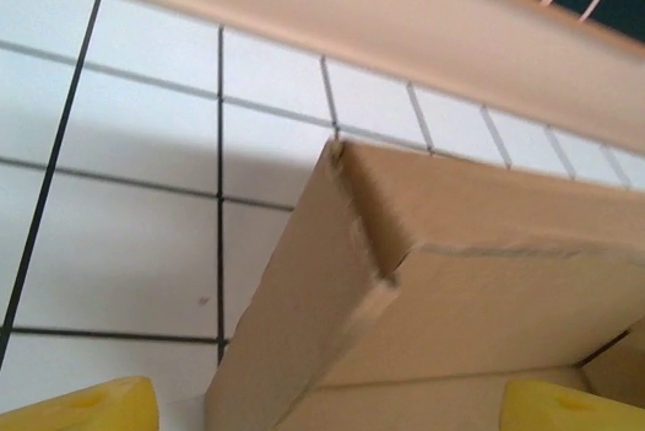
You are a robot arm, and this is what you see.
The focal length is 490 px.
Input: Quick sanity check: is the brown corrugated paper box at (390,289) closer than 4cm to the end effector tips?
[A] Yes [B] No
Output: [A] Yes
